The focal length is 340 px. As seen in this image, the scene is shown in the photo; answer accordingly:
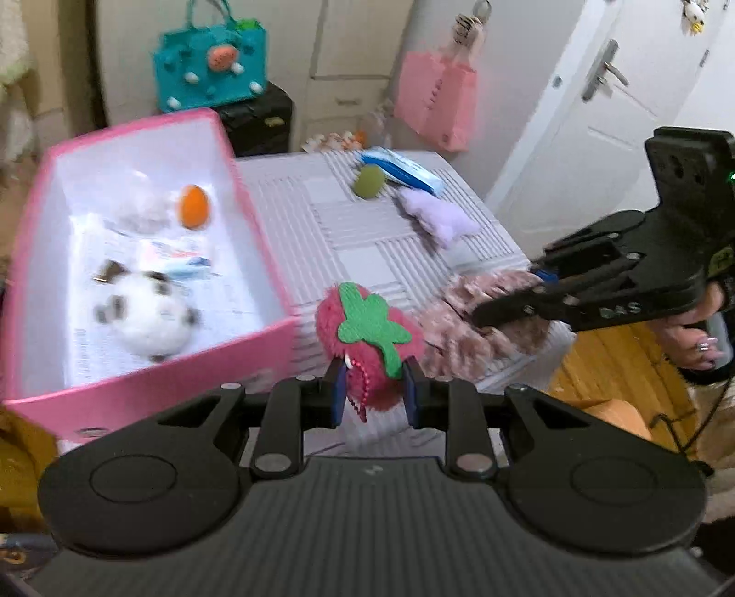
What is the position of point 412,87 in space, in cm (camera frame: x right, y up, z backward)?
(13.9, 66.0, -102.1)

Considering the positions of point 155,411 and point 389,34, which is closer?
point 155,411

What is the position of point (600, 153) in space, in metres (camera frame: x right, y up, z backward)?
(0.853, 0.482, -1.000)

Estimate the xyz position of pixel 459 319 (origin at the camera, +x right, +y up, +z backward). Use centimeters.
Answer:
(6.0, -2.5, -22.7)

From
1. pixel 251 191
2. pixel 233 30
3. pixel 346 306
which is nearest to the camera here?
pixel 346 306

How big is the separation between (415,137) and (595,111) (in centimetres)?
65.4

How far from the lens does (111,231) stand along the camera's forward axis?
0.317 m

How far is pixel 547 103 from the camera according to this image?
73.9 centimetres

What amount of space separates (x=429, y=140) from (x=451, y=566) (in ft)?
3.733

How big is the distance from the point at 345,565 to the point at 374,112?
4.698 feet

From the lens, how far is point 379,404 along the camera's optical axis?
14.6cm

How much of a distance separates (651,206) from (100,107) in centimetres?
226.8

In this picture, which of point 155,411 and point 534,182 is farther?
point 534,182

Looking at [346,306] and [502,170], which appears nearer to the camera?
[346,306]

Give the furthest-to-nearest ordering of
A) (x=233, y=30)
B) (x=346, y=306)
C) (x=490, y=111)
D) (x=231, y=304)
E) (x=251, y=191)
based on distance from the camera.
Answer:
(x=490, y=111)
(x=233, y=30)
(x=251, y=191)
(x=231, y=304)
(x=346, y=306)

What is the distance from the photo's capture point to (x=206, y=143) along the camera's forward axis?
346mm

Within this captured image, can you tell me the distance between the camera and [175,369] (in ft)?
0.549

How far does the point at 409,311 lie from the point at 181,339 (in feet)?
0.741

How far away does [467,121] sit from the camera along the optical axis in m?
0.929

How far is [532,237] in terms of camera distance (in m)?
1.331

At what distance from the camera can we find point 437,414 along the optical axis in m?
0.103

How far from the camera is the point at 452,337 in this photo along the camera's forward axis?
0.722 feet

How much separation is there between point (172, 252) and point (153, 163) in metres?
0.126
